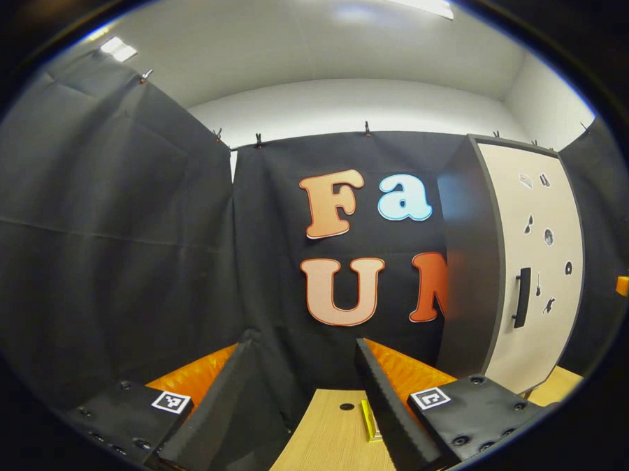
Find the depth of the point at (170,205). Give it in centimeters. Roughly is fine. Around 64 centimeters
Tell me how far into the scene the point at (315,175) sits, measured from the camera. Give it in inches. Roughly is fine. Around 40 inches
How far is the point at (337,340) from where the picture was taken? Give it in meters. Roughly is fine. Around 0.84 meters
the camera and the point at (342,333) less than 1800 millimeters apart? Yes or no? Yes
